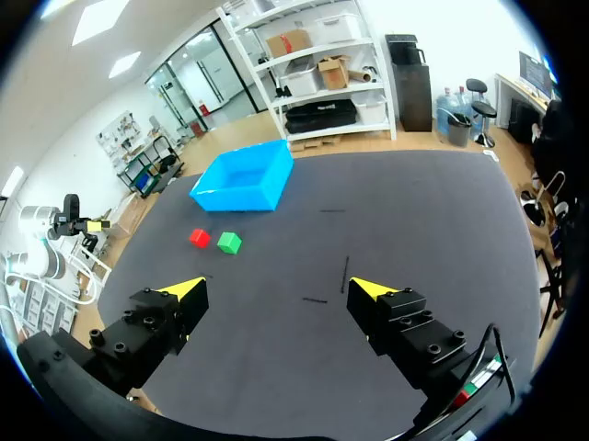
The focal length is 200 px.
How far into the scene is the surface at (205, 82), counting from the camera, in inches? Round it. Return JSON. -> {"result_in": 124}
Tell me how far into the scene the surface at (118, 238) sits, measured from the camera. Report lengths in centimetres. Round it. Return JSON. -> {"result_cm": 254}
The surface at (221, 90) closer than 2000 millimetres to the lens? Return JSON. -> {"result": false}
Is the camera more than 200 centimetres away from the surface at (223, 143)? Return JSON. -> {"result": true}
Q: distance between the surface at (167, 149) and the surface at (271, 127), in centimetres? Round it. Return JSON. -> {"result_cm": 231}
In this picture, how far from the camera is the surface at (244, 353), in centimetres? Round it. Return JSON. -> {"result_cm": 23}
